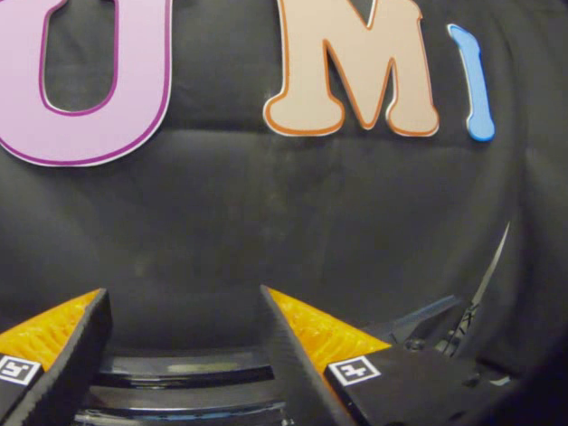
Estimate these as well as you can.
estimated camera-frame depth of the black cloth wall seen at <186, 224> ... 0.331 metres
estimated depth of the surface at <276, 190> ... 0.357 metres
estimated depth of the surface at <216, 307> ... 0.372 metres
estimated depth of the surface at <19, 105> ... 0.221 metres
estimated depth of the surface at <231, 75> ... 0.302 metres
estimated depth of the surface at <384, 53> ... 0.362 metres
